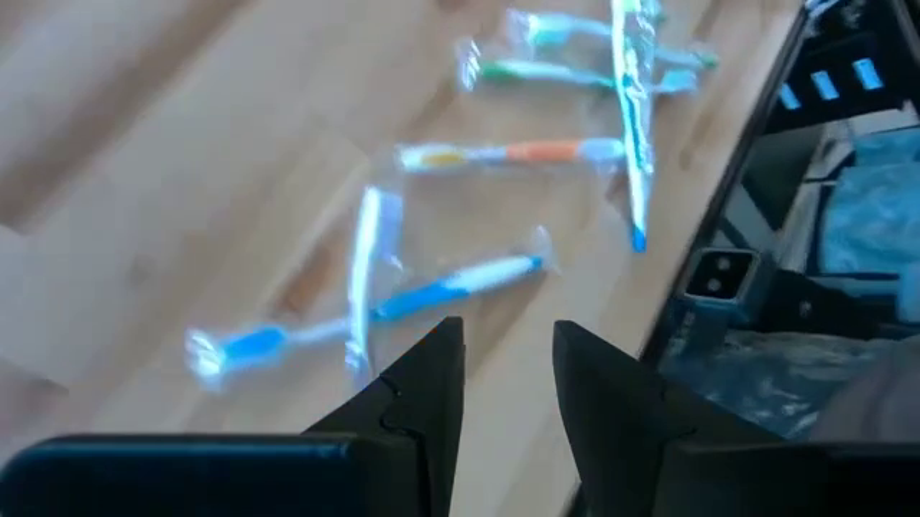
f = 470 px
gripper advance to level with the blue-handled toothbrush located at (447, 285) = 14 centimetres
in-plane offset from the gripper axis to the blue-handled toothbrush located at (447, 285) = Left: 2 centimetres, down: 4 centimetres
